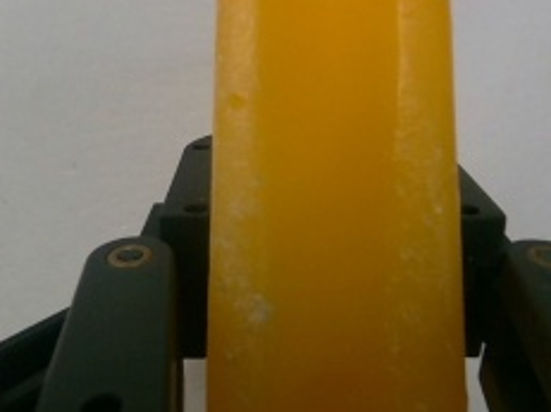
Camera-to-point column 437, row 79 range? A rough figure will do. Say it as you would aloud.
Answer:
Three inches
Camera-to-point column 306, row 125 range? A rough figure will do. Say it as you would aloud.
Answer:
Three inches
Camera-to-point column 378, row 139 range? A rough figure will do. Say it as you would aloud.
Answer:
Three inches
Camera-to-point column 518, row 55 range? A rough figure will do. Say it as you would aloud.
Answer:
Six inches
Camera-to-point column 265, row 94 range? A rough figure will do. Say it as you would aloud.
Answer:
Three inches
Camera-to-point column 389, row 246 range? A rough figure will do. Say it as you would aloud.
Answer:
Three inches
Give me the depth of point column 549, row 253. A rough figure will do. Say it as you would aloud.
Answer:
Three inches
